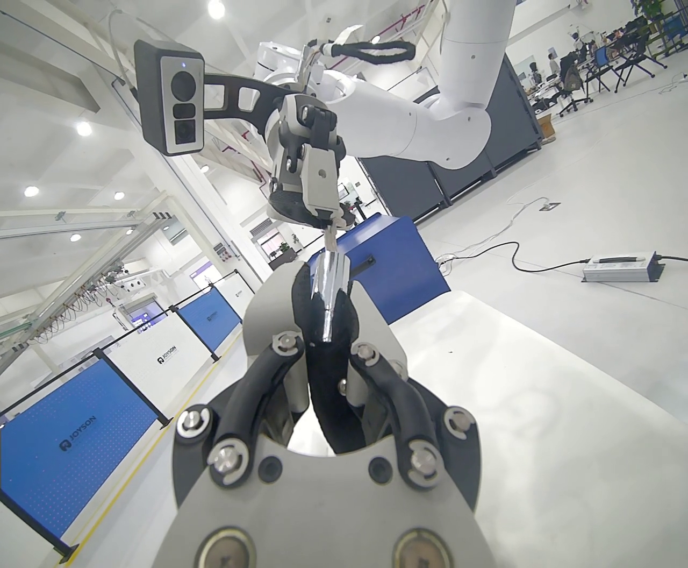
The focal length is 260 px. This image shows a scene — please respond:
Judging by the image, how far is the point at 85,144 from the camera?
4.251m

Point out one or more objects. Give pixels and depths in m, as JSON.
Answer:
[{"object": "lock", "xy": [329, 285], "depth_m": 0.126}]

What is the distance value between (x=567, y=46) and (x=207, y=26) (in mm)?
7412

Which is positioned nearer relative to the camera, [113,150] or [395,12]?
[113,150]

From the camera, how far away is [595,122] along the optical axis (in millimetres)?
3192

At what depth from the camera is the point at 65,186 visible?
14.846 feet

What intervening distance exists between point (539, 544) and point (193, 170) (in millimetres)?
7084

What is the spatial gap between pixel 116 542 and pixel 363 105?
2707 mm

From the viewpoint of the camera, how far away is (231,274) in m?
6.538

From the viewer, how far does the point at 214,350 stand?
4.554 metres

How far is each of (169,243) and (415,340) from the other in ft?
26.106

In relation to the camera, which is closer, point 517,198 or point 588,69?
point 517,198

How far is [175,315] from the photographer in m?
4.184

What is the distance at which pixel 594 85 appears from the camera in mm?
4657

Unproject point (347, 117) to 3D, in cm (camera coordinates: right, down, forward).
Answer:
(2.3, -21.6, 31.9)

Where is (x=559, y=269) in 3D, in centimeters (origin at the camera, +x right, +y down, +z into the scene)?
(129.2, -10.7, 138.3)

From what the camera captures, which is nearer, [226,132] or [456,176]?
[456,176]

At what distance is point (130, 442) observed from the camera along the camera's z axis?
263.8 centimetres
